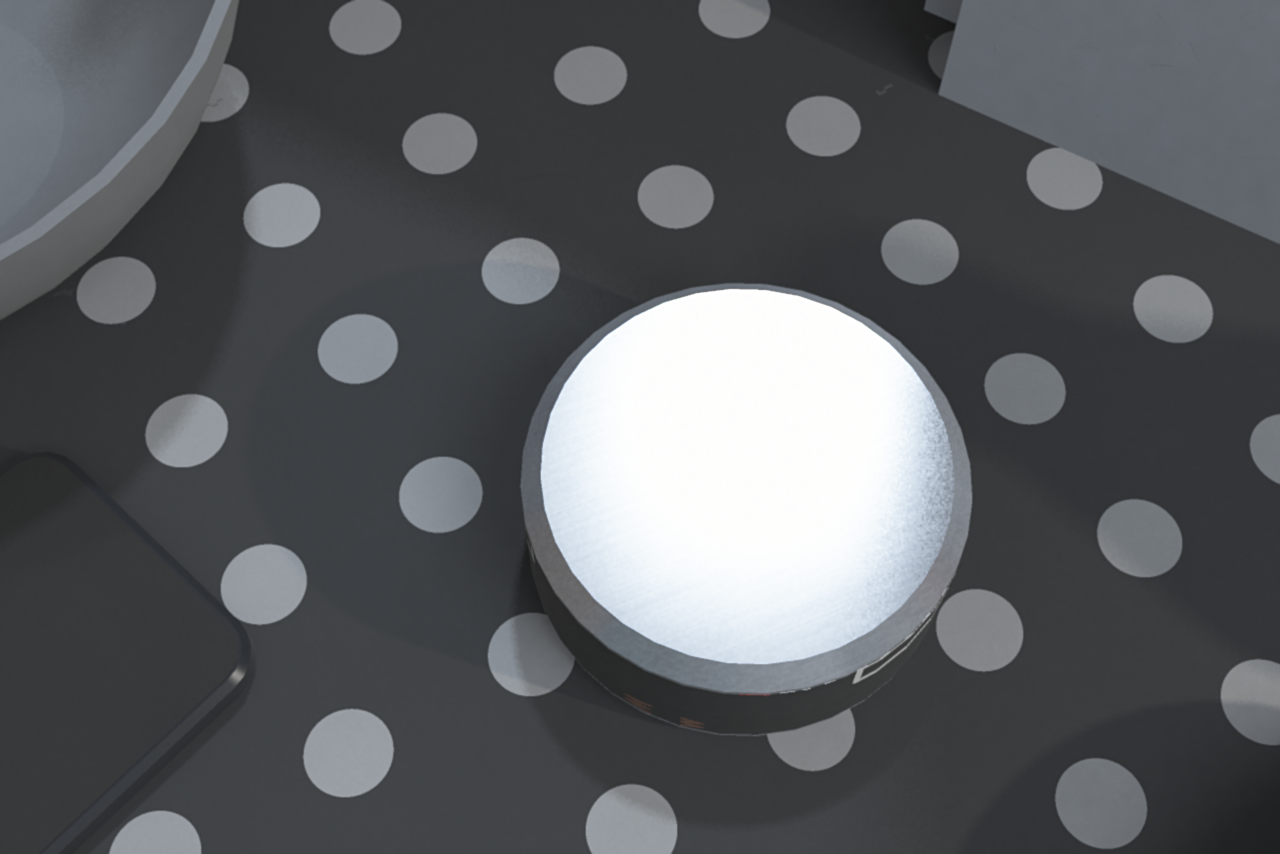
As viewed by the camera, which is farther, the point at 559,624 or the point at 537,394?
the point at 537,394

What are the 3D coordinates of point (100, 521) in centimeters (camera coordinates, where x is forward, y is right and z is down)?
(33.0, -10.8, 1.9)

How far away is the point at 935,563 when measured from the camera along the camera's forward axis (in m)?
0.30

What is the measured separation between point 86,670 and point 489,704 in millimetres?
78

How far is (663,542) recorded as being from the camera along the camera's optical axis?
299 mm

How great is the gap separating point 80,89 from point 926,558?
22.6 centimetres

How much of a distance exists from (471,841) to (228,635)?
0.203 ft

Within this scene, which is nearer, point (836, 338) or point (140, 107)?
point (836, 338)

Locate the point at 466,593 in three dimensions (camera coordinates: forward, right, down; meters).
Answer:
(0.332, -0.035, 0.034)

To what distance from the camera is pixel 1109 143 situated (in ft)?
1.22

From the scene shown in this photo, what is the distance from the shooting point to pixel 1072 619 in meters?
0.33

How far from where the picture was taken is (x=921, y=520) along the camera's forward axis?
30.1 centimetres

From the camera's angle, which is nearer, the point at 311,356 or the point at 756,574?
the point at 756,574

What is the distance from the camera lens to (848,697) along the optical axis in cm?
30.8

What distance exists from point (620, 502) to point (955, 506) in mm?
62

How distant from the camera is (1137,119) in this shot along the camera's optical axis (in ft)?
1.19

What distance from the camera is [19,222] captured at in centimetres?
36.6
